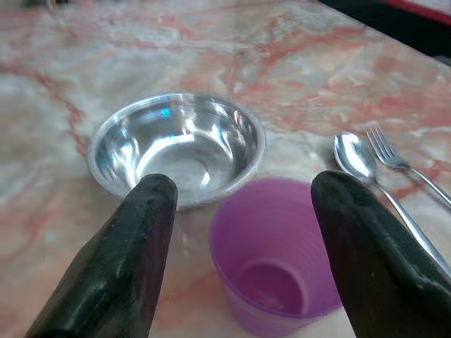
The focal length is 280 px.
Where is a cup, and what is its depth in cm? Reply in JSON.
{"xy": [272, 274], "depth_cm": 20.0}
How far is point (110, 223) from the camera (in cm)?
6.9
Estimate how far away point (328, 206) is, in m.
0.089
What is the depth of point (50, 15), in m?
0.618
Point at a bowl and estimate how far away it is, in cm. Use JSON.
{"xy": [180, 144], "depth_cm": 28.5}
